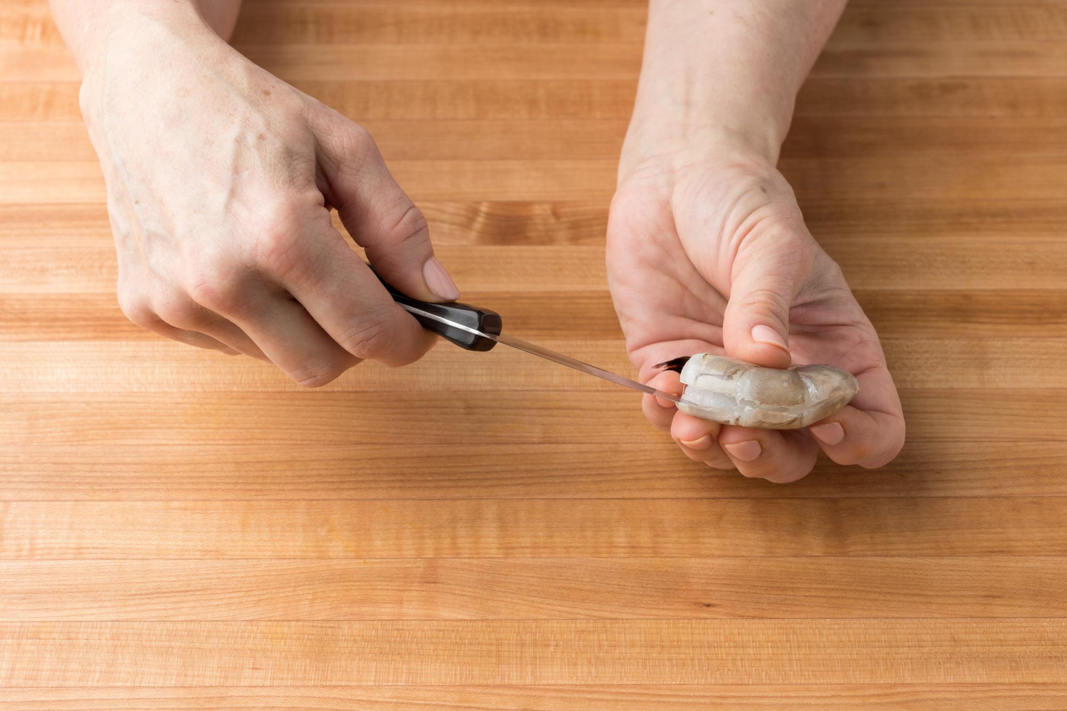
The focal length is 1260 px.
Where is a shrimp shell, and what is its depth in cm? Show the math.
Position in the image: (762, 392)
Opposite edges: (663, 364), (851, 398)
Size in pixels = √((851 - 663)² + (398 - 364)²) = 191 px
Actual size ≈ 7.0 cm
Depth = focal length × actual size / size in pixels = 1260 × 7.0 / 191 = 46.2 cm
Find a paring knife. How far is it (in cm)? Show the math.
Position in the image: (490, 334)
Opposite edges: (379, 277), (679, 400)
Size in pixels = √((679 - 379)² + (400 - 277)²) = 324 px
Actual size ≈ 11.8 cm
Depth = focal length × actual size / size in pixels = 1260 × 11.8 / 324 = 45.9 cm
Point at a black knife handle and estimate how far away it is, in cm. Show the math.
Position in the image: (455, 316)
Opposite edges: (371, 270), (498, 334)
Size in pixels = √((498 - 371)² + (334 - 270)²) = 142 px
Actual size ≈ 5.2 cm
Depth = focal length × actual size / size in pixels = 1260 × 5.2 / 142 = 46.1 cm
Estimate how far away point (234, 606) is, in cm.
46.4
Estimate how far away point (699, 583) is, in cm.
47.2
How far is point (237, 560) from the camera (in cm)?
47.5
